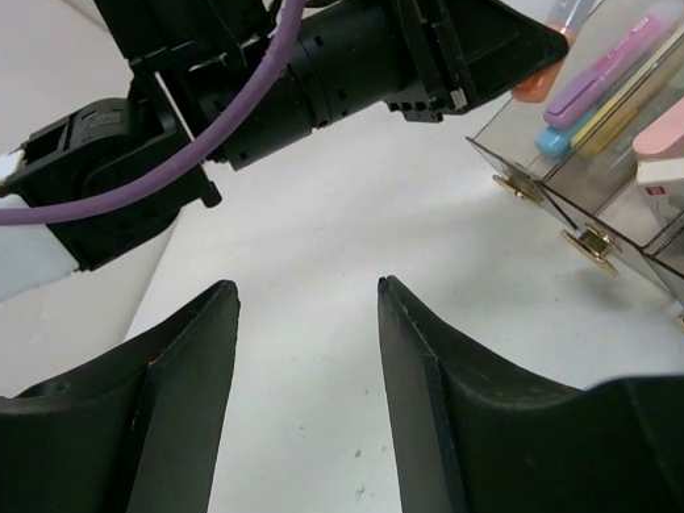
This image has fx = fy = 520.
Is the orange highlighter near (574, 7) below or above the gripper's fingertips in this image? above
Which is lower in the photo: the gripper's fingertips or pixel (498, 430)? pixel (498, 430)
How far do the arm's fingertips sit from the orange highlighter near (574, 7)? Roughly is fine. 227 millimetres
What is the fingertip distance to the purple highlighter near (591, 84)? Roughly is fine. 305 millimetres
